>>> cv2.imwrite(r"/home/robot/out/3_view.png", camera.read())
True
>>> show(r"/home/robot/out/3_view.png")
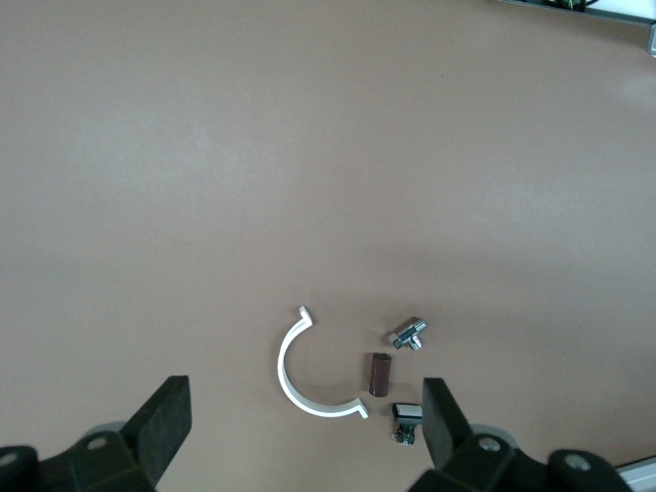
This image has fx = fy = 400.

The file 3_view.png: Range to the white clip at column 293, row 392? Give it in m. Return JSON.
{"estimate_m": 0.620}

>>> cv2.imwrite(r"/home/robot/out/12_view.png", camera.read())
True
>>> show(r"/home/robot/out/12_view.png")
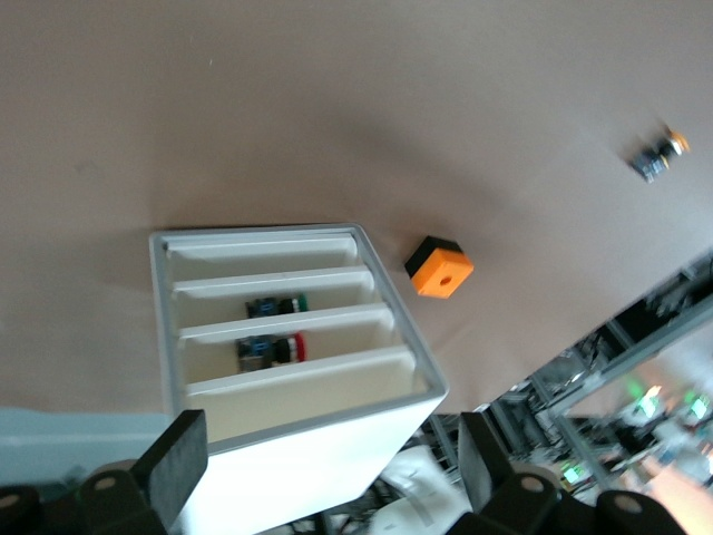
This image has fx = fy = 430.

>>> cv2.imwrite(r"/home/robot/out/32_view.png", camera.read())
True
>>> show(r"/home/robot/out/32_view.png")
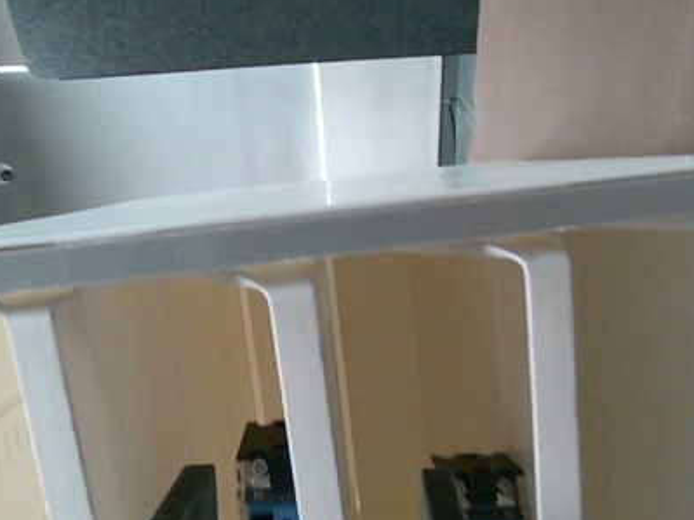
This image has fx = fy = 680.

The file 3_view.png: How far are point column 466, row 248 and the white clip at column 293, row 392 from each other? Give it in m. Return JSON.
{"estimate_m": 0.350}

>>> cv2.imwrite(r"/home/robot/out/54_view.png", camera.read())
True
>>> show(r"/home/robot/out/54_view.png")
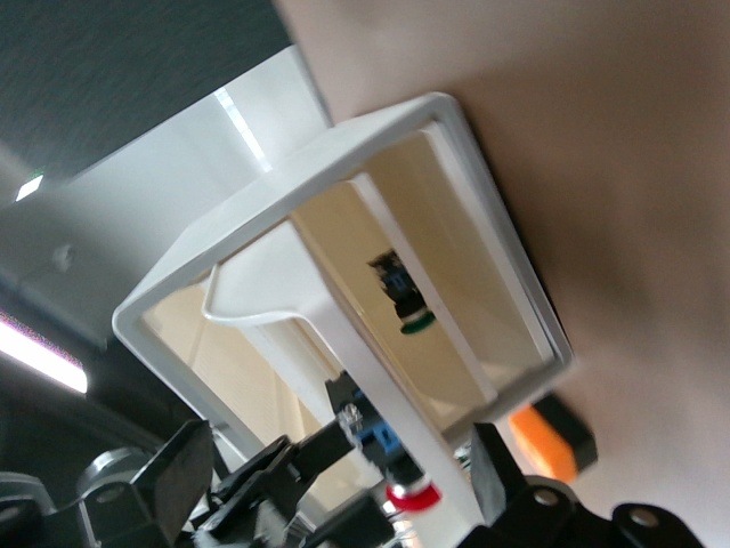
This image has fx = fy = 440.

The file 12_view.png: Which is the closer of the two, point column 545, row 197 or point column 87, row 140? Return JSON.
{"estimate": "point column 87, row 140"}

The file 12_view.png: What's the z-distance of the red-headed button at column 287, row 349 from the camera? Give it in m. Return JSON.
{"estimate_m": 0.509}

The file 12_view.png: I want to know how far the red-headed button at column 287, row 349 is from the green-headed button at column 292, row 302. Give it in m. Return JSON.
{"estimate_m": 0.078}

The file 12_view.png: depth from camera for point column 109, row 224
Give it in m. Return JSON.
{"estimate_m": 0.511}

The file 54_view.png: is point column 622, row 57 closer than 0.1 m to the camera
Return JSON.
{"estimate": false}

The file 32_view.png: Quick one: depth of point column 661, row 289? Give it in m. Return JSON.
{"estimate_m": 0.217}

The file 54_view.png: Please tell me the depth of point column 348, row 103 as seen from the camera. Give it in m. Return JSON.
{"estimate_m": 0.618}

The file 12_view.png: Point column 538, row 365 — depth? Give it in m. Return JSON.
{"estimate_m": 1.394}

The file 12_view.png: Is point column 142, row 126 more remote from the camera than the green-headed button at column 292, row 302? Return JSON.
{"estimate": false}

